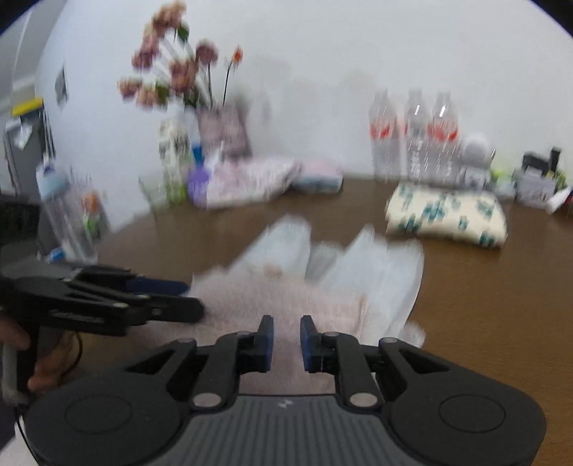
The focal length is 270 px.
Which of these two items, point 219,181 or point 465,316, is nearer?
point 465,316

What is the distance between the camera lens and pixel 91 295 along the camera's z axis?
13.9 centimetres

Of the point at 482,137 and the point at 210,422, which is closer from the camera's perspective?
the point at 210,422

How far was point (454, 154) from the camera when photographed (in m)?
0.461

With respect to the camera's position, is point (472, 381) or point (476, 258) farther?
point (476, 258)

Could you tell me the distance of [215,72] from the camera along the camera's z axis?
651 mm

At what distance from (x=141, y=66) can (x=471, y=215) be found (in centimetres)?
86.9

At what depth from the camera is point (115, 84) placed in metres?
0.892

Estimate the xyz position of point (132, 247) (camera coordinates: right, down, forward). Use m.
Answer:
(-0.305, -0.018, 0.461)

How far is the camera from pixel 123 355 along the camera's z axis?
22.2 centimetres

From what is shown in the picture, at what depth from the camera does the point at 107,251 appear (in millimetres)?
472

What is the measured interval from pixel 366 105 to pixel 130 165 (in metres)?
1.139

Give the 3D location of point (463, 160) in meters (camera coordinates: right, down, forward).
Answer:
(0.376, -0.207, 0.456)

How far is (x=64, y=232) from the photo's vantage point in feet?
1.220

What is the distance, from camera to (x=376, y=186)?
531mm

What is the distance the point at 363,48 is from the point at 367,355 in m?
0.654

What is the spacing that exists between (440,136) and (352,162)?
0.242 metres
